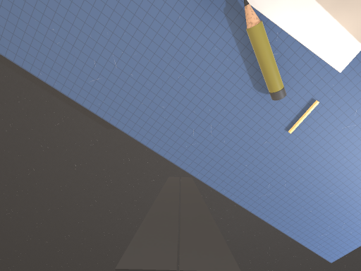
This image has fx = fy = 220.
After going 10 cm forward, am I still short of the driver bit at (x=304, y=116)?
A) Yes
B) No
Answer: A
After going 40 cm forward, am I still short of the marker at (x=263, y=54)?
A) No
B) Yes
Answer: A
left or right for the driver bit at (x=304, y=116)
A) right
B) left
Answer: A
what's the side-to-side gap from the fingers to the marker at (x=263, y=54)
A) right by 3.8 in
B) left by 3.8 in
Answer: A
